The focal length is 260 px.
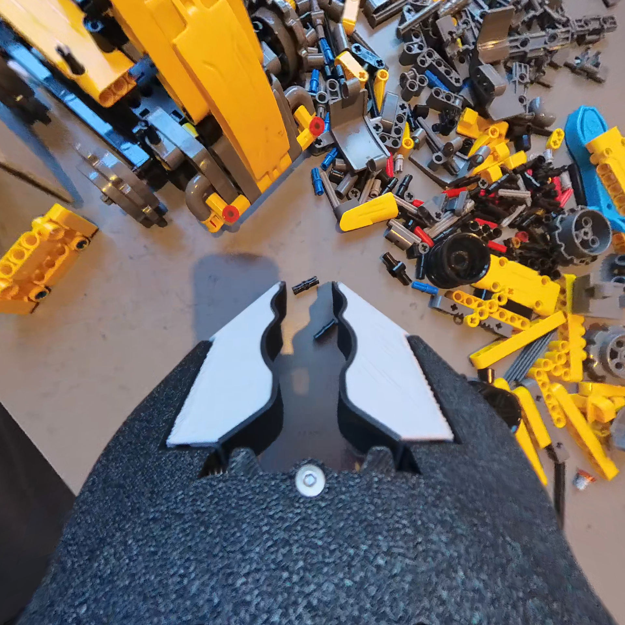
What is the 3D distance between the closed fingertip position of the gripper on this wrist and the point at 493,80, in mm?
166

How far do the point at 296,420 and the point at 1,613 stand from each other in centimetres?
28.2

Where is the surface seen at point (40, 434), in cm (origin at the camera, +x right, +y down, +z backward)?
(-13.9, 6.2, -13.4)

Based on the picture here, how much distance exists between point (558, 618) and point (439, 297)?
0.143m

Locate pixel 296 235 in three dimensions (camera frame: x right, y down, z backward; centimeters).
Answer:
(-1.0, -4.7, -15.9)

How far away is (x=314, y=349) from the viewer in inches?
6.15

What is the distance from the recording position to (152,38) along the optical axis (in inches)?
3.24

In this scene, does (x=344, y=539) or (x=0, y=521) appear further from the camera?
(x=0, y=521)

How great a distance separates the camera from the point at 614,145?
0.172 m

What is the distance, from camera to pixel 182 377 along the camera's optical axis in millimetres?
79

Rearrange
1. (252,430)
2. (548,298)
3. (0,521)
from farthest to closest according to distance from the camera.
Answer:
(0,521) → (548,298) → (252,430)

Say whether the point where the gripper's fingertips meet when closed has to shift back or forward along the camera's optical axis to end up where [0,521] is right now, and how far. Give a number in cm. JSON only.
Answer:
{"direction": "forward", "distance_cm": 4.0}

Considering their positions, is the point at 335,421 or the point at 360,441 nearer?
the point at 360,441

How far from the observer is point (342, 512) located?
0.047 meters

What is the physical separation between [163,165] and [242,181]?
41 millimetres

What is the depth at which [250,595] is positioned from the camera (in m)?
0.038

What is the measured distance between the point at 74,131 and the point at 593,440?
1.186 feet

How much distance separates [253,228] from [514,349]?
17.8cm

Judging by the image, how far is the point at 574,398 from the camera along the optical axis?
175 millimetres

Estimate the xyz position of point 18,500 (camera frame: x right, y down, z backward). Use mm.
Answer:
(-220, 140, -196)

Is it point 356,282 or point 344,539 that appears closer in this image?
point 344,539

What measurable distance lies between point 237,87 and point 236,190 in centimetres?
4.3

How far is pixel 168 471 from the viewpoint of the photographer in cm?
5.6

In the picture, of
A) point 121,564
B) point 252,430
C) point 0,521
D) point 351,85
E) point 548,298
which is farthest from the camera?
point 0,521

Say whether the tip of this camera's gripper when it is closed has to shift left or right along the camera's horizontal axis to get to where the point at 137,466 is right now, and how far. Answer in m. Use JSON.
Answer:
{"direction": "left", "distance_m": 0.038}

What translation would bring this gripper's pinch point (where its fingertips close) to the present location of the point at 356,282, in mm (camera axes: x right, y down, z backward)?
(28, -5, -9)

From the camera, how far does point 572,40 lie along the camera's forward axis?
0.186 metres
